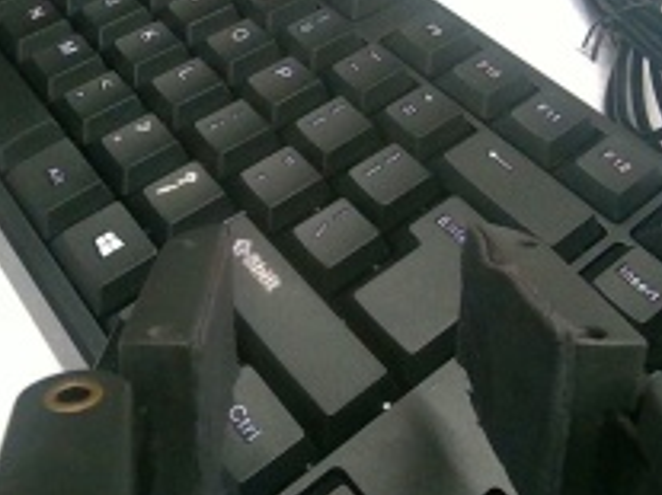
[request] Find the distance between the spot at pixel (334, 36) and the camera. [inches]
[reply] 7.0in from the camera.
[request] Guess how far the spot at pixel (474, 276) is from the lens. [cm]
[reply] The spot at pixel (474, 276) sits about 9.5cm away.
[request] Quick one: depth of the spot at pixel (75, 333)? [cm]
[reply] Its depth is about 13.4cm.
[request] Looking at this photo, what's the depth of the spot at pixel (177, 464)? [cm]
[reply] 7.3cm, roughly.
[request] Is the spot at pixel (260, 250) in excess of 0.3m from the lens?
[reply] no
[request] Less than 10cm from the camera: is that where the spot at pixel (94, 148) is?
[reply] no
